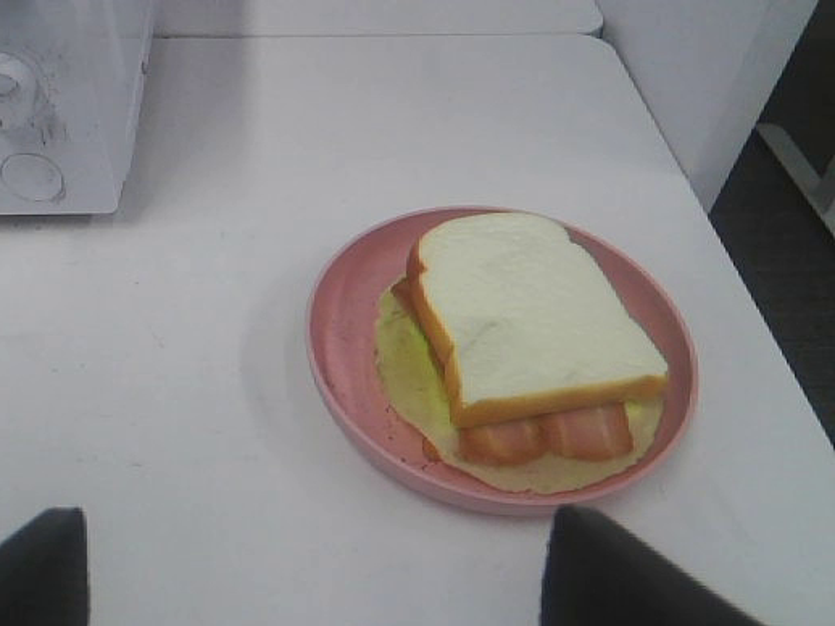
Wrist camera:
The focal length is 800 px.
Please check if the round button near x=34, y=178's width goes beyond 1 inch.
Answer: Yes.
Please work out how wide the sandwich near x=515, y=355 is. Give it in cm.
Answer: About 12.9 centimetres, judging by the image.
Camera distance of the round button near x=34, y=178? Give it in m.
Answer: 0.485 metres from the camera.
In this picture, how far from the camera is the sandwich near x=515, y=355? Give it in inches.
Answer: It's 15.7 inches away.
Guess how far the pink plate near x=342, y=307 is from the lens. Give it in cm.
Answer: Looks like 46.7 centimetres.
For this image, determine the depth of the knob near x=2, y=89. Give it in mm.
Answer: That's 421 millimetres.
